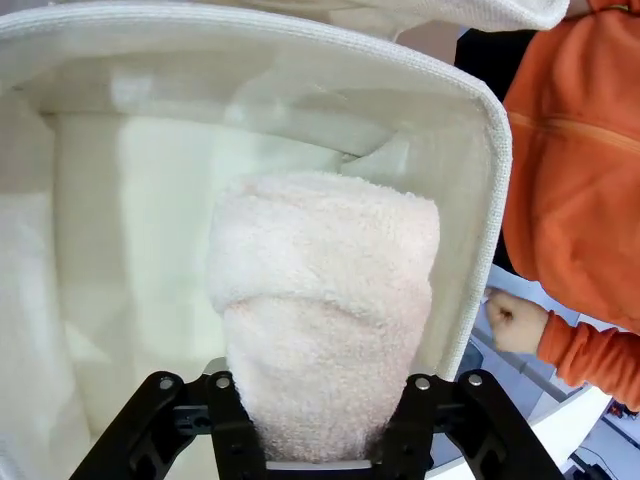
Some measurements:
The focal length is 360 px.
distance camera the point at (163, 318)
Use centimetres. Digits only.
21.7
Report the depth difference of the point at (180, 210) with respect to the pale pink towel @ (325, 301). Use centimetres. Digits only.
10.2
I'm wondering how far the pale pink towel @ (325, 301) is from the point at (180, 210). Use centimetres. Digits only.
13.7
